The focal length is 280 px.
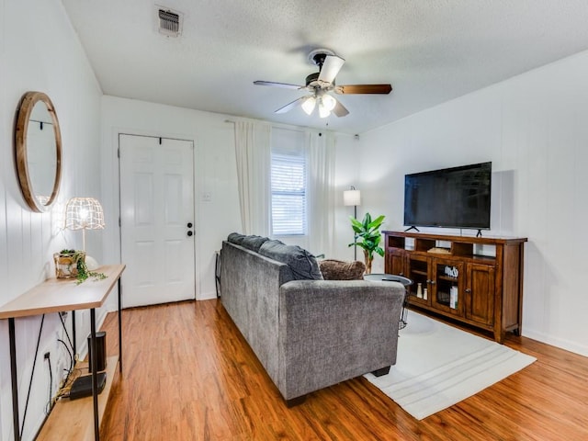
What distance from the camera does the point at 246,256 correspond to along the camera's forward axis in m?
2.40

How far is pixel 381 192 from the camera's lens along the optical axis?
455 cm

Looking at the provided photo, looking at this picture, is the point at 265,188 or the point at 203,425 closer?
the point at 203,425

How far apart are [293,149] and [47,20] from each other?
10.4 ft

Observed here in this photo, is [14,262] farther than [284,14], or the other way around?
[284,14]

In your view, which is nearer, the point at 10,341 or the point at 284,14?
the point at 10,341

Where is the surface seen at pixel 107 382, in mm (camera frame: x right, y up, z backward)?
(-1239, -1080, -1890)

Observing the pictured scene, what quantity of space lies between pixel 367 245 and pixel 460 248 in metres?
1.43

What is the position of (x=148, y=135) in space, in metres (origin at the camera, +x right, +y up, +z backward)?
(-1.85, 1.08, -3.60)

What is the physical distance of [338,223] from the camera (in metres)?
4.92

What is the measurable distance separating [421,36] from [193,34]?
1.77m

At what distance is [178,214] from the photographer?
149 inches

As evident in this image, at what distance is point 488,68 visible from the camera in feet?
8.83

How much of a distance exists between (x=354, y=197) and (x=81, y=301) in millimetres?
3927

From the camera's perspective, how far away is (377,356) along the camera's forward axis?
198 cm

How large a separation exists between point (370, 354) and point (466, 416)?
0.61m

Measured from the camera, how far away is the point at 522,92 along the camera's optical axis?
9.21 feet

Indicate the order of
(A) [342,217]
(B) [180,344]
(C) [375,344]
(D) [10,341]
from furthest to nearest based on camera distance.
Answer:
(A) [342,217]
(B) [180,344]
(C) [375,344]
(D) [10,341]

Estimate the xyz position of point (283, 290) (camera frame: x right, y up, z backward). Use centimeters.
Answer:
(-6, -42, -168)

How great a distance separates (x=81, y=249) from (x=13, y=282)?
1.35 m

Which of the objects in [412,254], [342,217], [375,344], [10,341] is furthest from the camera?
[342,217]

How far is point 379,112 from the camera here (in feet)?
12.8

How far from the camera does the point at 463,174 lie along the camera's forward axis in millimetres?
3121
